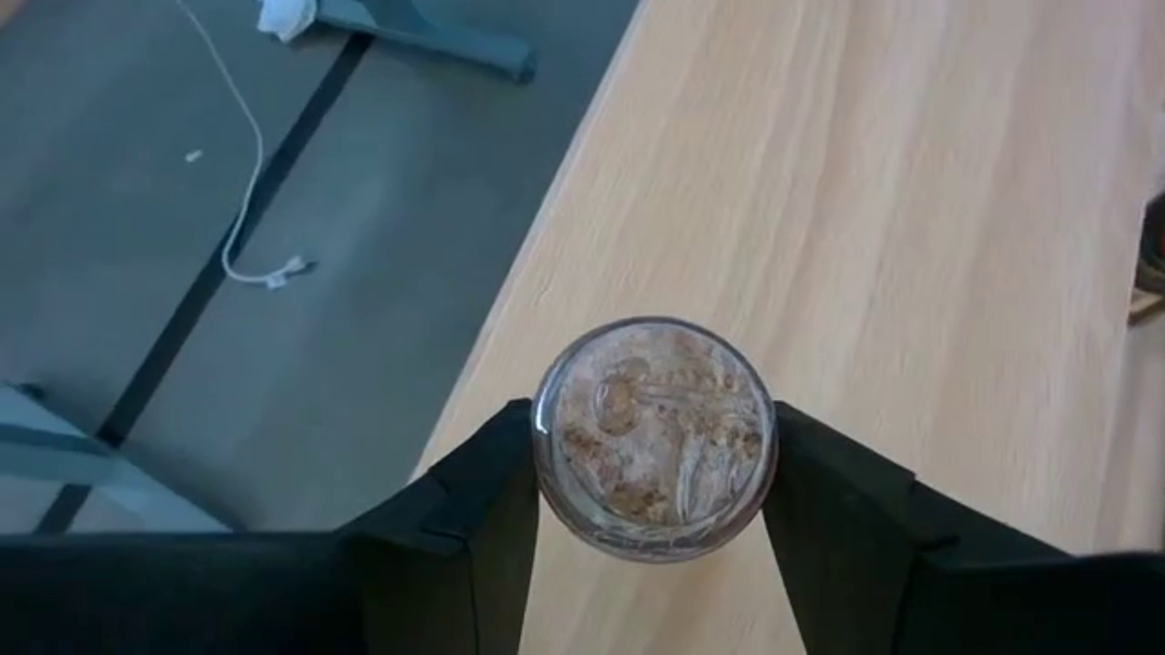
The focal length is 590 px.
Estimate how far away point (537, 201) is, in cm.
123.6
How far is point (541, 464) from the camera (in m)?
0.091
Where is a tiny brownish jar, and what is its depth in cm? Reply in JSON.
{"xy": [650, 453], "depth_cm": 8.8}
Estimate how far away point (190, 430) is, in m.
1.169
